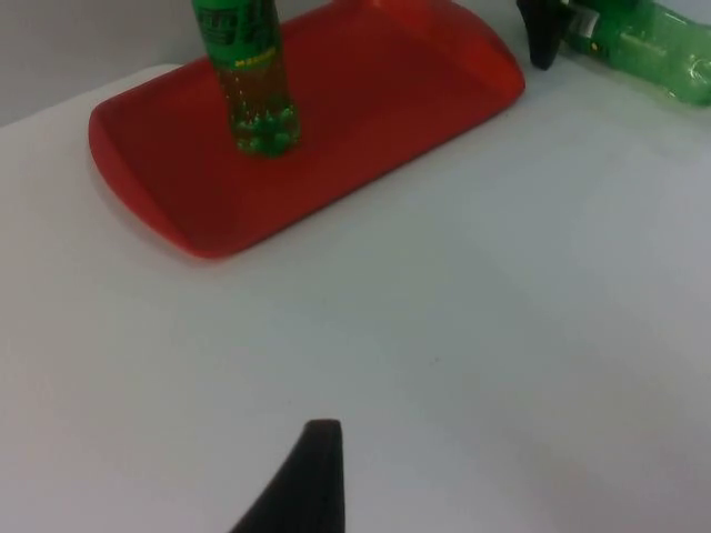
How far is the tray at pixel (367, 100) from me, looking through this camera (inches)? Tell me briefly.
I'd estimate 25.7 in.
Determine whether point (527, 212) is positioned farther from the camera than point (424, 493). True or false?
true
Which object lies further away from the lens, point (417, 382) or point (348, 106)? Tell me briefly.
Probably point (348, 106).
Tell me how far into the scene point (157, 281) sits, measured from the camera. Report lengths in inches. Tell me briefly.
It's 21.0 in away.
